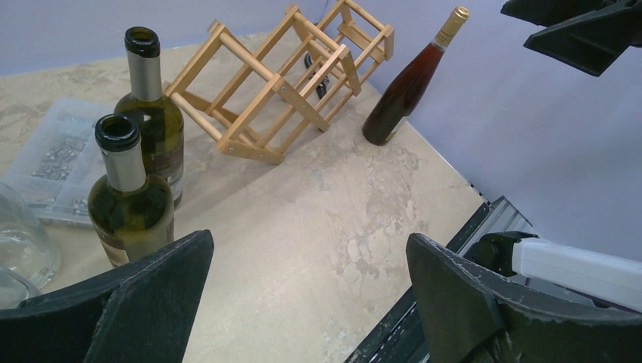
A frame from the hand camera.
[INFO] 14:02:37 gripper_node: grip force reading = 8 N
I'd like the distance from the camera to the spot at pixel (419, 24). In mm, please. Digits only.
790
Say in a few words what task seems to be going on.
Placing wine bottles in a rack
The spot at pixel (113, 289) closer than 40 millimetres to the lens?
No
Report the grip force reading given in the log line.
8 N
What depth would a depth sensor at the camera report for the wine bottle at (405, 87), in mm? Digits only.
645
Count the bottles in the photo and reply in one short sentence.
There are three bottles.
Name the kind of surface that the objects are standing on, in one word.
Table
If I'm looking through this camera, how far away is the spot at pixel (246, 345), in mm? Digits only.
450
